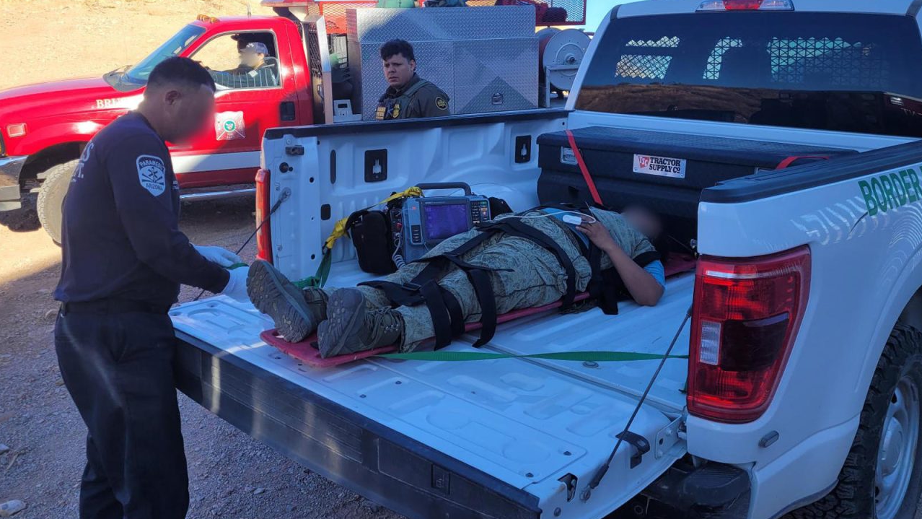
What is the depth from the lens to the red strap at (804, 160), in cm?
335.2
